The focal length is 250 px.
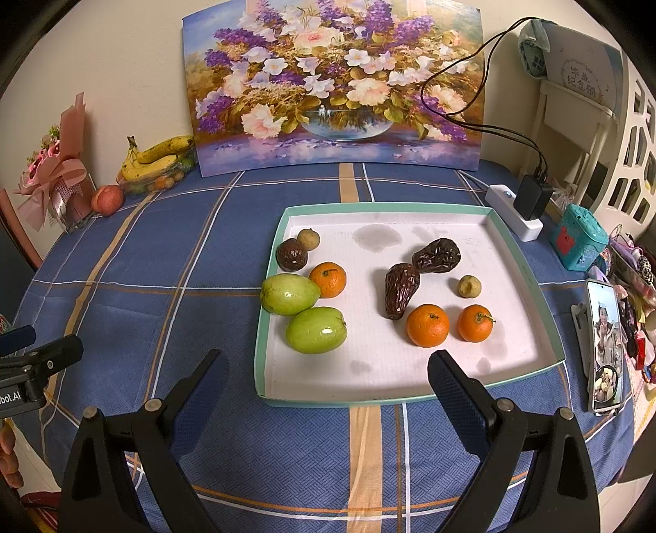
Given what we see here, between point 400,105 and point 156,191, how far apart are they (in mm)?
546

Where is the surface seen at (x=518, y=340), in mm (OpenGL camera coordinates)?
(202, -63, -204)

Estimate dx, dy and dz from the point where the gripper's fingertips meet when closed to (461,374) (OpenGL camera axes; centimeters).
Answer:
(5.1, 0.0, 4.7)

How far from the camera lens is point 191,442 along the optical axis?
6.4 centimetres

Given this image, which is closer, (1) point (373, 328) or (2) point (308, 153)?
(1) point (373, 328)

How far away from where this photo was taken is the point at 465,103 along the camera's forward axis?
1.114 feet

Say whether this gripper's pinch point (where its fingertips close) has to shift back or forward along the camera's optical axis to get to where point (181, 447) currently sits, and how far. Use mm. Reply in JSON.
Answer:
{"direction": "back", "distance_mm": 72}

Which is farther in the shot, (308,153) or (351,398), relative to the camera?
(308,153)

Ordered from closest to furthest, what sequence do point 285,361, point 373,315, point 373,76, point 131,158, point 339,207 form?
point 285,361 → point 373,315 → point 339,207 → point 373,76 → point 131,158

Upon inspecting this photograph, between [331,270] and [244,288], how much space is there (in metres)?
0.10

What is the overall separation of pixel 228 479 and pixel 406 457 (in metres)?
0.14

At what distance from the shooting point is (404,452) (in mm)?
158

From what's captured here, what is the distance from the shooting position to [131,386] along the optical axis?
0.19 meters

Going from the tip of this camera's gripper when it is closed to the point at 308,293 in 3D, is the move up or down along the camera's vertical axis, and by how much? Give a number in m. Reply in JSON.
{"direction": "up", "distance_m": 0.026}

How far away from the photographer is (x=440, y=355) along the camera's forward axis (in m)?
0.10

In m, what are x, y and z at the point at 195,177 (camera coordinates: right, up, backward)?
(-0.290, 0.230, -0.467)

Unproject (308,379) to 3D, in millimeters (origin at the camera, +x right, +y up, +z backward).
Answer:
(-15, -83, -202)

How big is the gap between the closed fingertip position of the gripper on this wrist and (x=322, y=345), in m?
0.07

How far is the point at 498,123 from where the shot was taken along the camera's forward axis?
1.317 feet

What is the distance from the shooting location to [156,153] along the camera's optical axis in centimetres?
41.6

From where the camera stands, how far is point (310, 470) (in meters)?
0.15

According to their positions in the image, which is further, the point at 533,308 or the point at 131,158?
the point at 131,158

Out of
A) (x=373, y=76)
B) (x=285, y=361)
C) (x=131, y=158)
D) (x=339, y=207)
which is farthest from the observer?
(x=131, y=158)

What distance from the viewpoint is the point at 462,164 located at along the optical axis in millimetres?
425

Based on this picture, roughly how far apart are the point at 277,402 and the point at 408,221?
268 mm

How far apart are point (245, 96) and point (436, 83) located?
35.9 cm

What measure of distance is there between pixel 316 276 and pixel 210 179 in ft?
1.23
